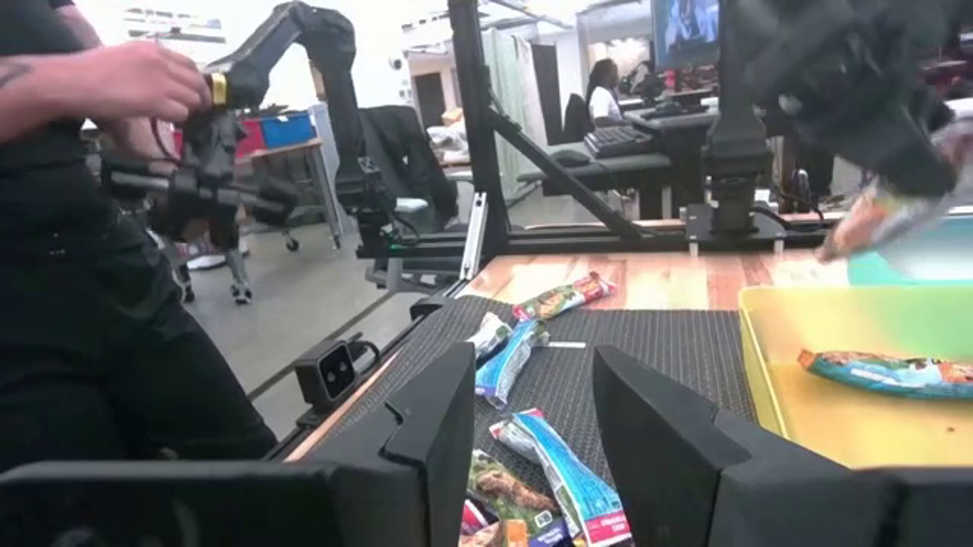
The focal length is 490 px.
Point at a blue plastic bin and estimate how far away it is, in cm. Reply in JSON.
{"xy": [289, 131], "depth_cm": 348.3}
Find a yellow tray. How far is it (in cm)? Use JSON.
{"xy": [867, 427], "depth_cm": 33.3}
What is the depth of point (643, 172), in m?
1.165
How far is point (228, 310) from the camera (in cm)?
311.3
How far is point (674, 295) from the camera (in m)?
0.582
